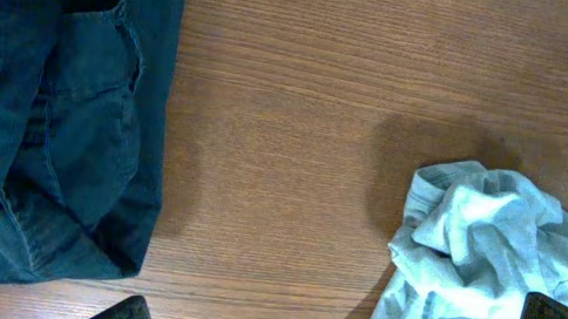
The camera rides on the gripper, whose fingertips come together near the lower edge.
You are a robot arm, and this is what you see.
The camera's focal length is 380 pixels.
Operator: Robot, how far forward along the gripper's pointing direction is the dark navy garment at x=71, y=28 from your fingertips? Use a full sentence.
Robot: The along-axis distance from the fingertips to the dark navy garment at x=71, y=28 works out to 13.1 cm.
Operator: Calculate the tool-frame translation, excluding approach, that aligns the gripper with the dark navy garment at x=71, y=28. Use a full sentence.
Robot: The alignment correction needed for the dark navy garment at x=71, y=28 in the tool frame is 13.4 cm left and 5.7 cm up.
